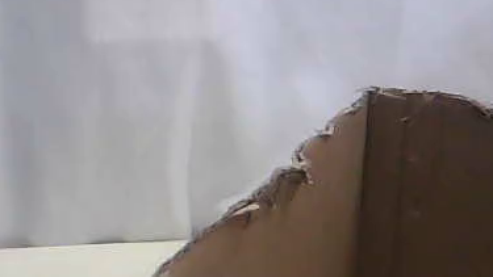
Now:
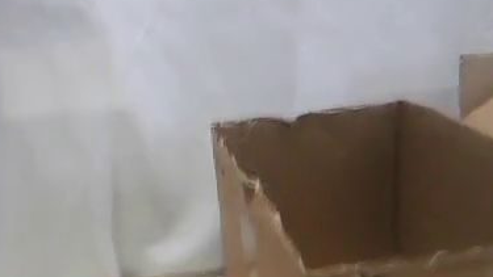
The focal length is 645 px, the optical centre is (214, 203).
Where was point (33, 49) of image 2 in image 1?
out of view
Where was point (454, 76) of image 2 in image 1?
out of view
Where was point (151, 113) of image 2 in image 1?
[241, 49]
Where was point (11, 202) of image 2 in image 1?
[87, 138]
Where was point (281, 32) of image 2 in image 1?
out of view
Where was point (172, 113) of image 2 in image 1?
[263, 50]
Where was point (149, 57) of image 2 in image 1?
out of view
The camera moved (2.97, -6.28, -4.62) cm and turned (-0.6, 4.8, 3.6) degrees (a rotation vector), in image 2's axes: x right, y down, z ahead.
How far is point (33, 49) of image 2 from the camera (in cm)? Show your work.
In image 1: out of view, so can't triangulate
Depth: about 63.1 cm
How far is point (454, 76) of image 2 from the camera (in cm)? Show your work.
In image 1: out of view, so can't triangulate
Depth: about 70.4 cm
